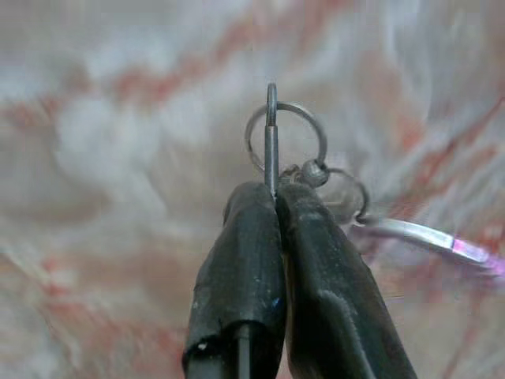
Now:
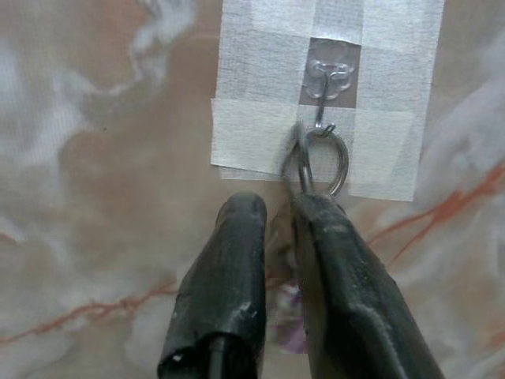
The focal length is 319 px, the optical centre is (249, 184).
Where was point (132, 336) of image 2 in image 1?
[62, 121]
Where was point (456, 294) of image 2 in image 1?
[380, 67]
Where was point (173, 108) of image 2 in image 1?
out of view
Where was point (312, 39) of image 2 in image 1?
out of view
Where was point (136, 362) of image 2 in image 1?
[74, 153]
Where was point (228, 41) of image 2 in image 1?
out of view
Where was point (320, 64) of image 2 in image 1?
out of view
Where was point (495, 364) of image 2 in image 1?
[428, 155]
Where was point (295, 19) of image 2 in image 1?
out of view
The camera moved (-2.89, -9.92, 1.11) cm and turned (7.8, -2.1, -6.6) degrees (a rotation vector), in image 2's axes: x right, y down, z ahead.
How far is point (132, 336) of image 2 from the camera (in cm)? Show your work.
In image 1: (62, 121)
Lens distortion: small
Corrected for the turn = (62, 121) rotated by (-7.8, 2.1, 6.6) degrees = (87, 146)
Shift in y = 146 - 336 = -190 px
Pixels from centre = 146 - 184 = -38 px
Depth = (focal length * move down - pixels from centre * move ahead) / shift = (319 * (-9.92) - (-38) * 1.11) / (-190) = (-3164.48 - (-42.18)) / (-190) = -3122.3 / (-190) = 16.4 cm
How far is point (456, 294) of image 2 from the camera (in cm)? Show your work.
In image 1: (380, 67)
Lens distortion: small
Corrected for the turn = (380, 67) rotated by (-7.8, 2.1, 6.6) degrees = (399, 129)
Shift in y = 129 - 294 = -165 px
Pixels from centre = 129 - 184 = -55 px
Depth = (focal length * move down - pixels from centre * move ahead) / shift = (319 * (-9.92) - (-55) * 1.11) / (-165) = (-3164.48 - (-61.05)) / (-165) = -3103.43 / (-165) = 18.8 cm
